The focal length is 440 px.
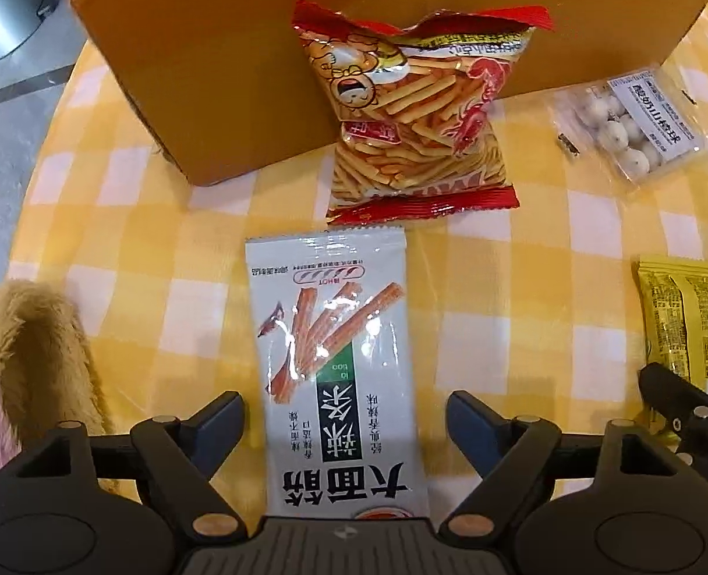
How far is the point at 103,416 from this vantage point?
0.156 m

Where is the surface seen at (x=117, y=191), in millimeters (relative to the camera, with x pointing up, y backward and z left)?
(47, -184, 114)

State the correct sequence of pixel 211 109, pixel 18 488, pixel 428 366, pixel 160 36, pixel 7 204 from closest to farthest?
pixel 18 488, pixel 160 36, pixel 211 109, pixel 428 366, pixel 7 204

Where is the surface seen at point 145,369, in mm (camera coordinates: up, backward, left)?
(-33, -162, 85)

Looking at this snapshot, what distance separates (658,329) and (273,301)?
16.1cm

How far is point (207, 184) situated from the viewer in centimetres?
18.2

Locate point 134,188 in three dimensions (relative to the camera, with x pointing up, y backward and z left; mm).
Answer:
(48, -184, 104)

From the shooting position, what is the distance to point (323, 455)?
0.471 ft

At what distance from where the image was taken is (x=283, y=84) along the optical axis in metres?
0.140

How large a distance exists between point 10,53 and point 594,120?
1.373 meters

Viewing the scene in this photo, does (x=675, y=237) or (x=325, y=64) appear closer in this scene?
(x=325, y=64)

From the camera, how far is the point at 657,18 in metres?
0.150

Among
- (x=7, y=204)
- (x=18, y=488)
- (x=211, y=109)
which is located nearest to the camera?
(x=18, y=488)

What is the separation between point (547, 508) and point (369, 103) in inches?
4.52

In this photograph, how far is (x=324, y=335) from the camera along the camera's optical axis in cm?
15.6

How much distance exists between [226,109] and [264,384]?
0.328 ft

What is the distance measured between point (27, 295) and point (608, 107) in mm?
277

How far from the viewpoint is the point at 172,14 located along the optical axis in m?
0.096

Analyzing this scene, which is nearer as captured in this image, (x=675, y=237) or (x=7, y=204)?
(x=675, y=237)

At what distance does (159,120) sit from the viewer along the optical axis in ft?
0.437

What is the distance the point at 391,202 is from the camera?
0.575 feet

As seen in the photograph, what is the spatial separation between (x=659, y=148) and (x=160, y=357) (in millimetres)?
251

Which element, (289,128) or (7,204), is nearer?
(289,128)
